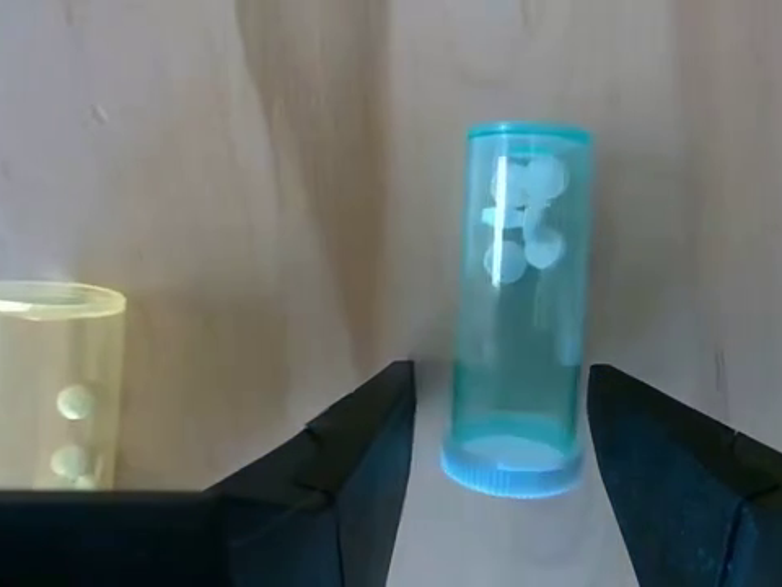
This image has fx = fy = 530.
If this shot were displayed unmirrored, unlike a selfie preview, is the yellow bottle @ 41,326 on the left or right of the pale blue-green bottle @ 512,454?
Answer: left
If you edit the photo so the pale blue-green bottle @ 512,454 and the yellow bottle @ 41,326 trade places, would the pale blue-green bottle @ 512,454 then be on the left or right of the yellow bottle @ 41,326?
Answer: left
